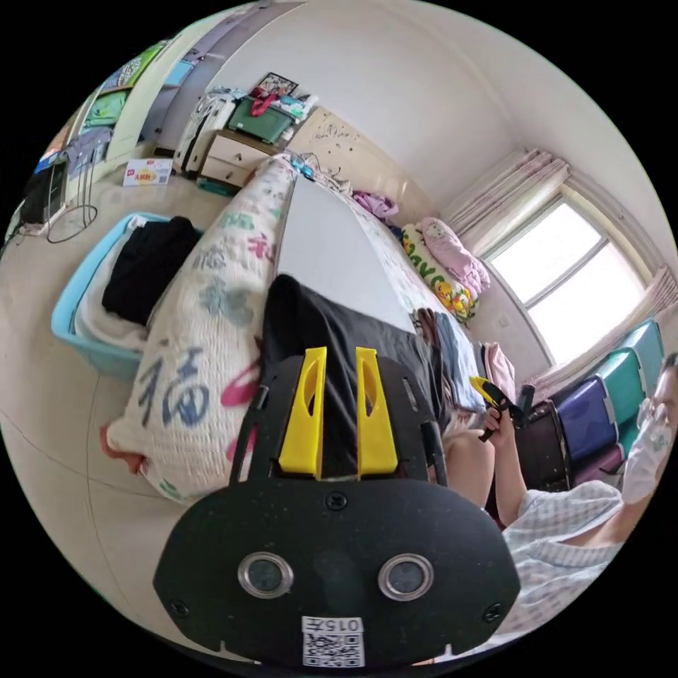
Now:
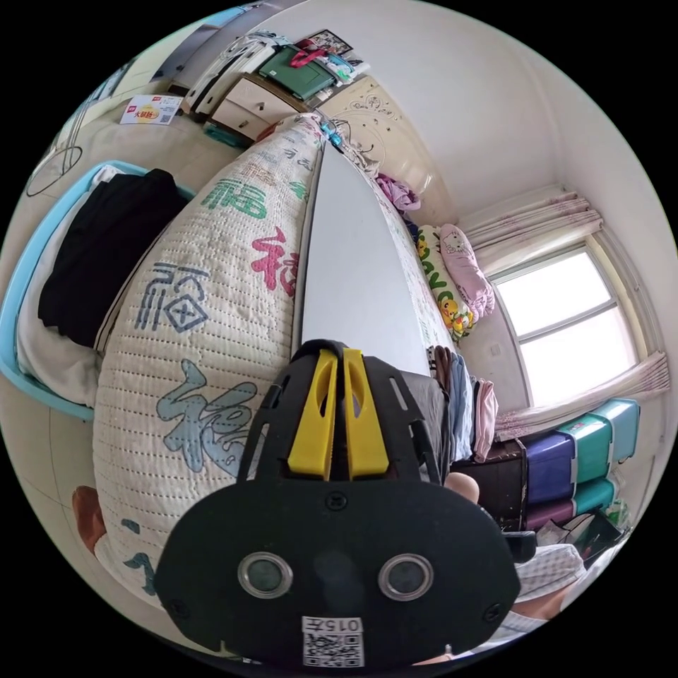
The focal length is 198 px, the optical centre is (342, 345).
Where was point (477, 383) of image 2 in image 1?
[482, 347]
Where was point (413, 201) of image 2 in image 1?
[390, 207]
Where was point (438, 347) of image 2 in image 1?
[421, 309]
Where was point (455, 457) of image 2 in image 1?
[460, 402]
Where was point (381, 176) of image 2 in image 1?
[356, 192]
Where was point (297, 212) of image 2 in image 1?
[275, 226]
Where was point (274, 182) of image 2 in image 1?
[258, 210]
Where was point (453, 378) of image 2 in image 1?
[441, 332]
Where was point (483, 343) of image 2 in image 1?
[490, 318]
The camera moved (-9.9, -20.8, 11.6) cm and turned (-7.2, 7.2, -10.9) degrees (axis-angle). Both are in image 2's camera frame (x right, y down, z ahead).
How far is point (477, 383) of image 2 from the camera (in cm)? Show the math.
In image 1: (482, 347)
Lens distortion: too large to triangulate
Estimated depth ≈ 103.4 cm
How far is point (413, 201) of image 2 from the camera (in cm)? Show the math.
In image 1: (390, 207)
Lens distortion: too large to triangulate
Estimated depth ≈ 167.0 cm
